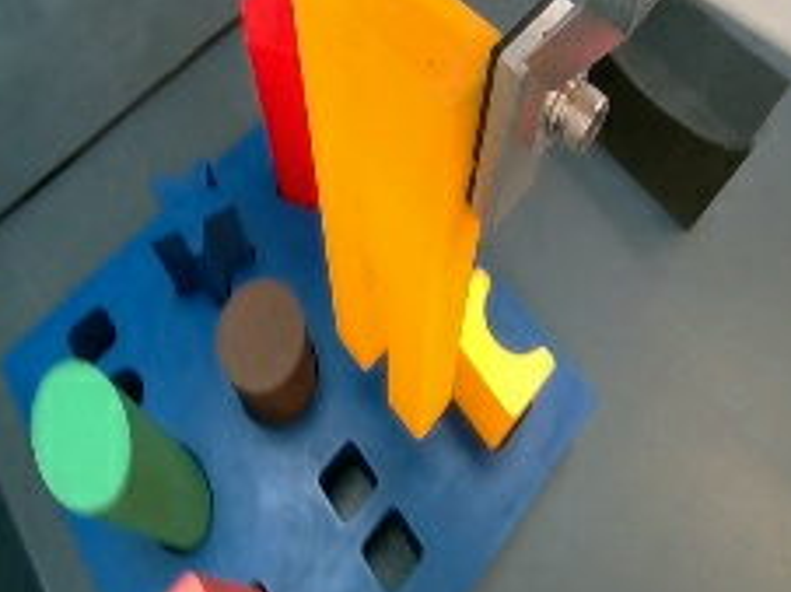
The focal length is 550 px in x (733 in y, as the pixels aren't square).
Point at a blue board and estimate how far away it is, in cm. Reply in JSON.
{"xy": [442, 506], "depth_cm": 27.1}
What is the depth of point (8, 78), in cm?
37.3
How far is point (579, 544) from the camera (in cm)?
30.8
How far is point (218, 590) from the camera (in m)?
0.182
